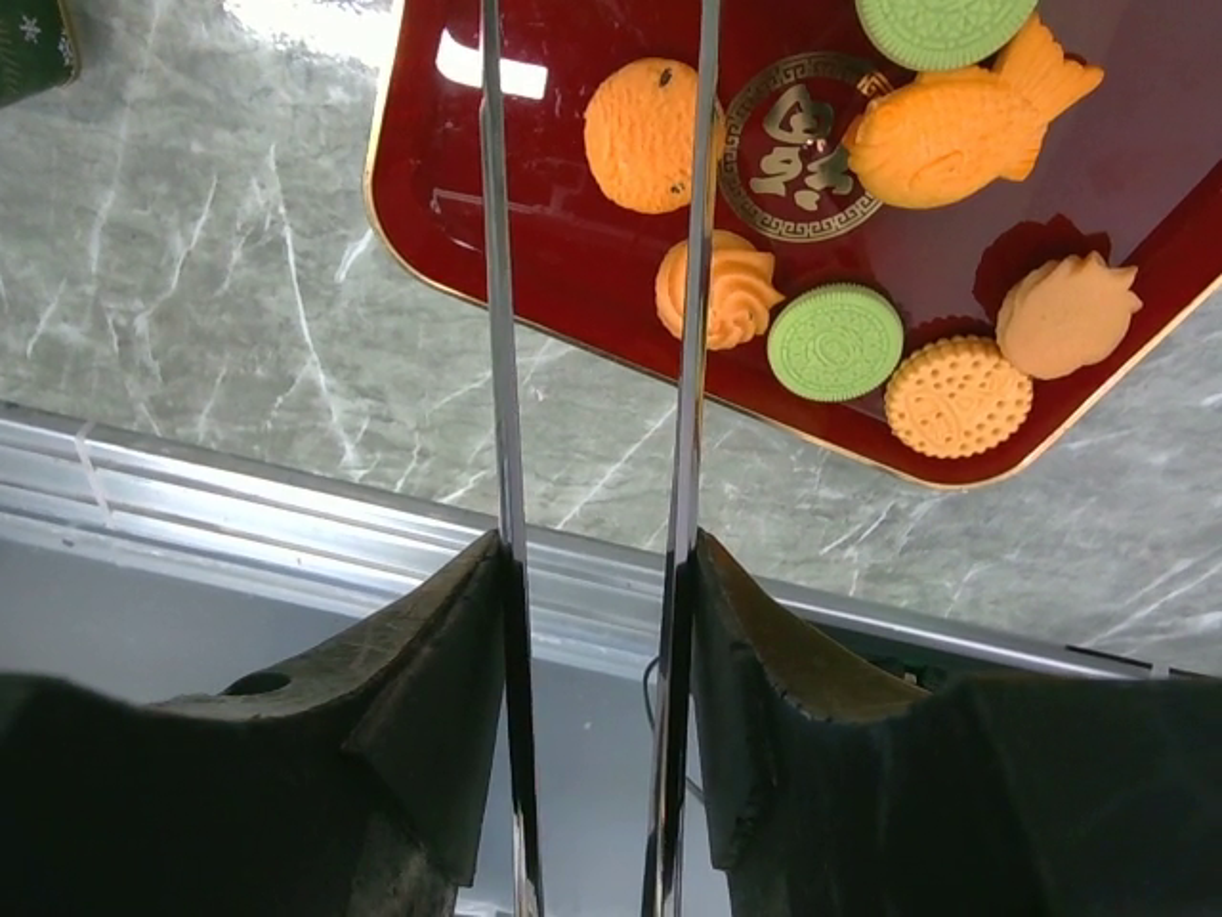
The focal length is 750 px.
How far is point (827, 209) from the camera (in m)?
0.23
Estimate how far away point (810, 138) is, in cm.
21.8
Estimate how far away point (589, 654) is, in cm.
40.0
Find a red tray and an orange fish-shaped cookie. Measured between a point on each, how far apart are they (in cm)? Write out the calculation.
Red tray: at (1127, 182), depth ≈ 21.7 cm
Orange fish-shaped cookie: at (951, 132), depth ≈ 19.7 cm
Gap across the image ≈ 6.0 cm
Depth gap = 21.7 - 19.7 = 2.0 cm
Total distance = √(gap across the image² + depth gap²) = √(6.0² + 2.0²) = 6.3 cm
